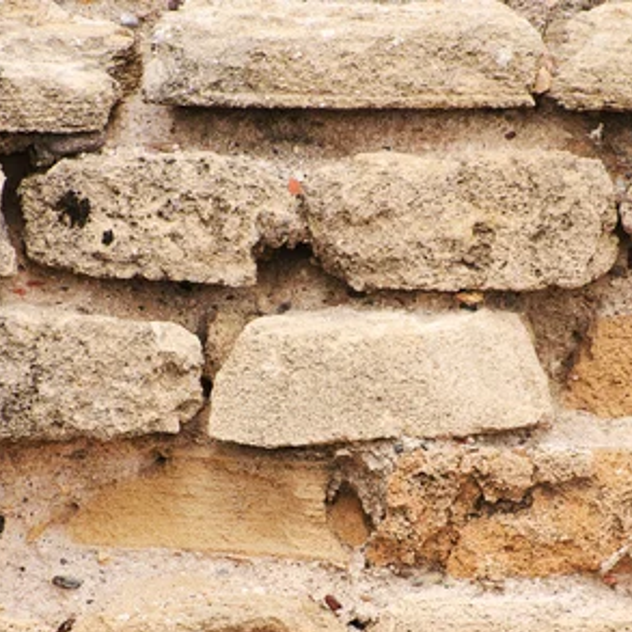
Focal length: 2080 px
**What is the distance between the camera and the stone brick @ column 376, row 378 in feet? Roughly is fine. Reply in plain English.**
Roughly 6 ft from the viewpoint.

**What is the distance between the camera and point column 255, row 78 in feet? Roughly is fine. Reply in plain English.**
Roughly 6 ft from the viewpoint.

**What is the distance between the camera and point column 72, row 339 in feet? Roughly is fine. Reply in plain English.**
Roughly 6 ft from the viewpoint.

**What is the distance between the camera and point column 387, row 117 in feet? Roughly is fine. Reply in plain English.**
Roughly 6 ft from the viewpoint.

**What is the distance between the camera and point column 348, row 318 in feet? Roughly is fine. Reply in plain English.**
Roughly 6 ft from the viewpoint.

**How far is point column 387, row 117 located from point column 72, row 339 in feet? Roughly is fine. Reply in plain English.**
Estimated: 1 ft.

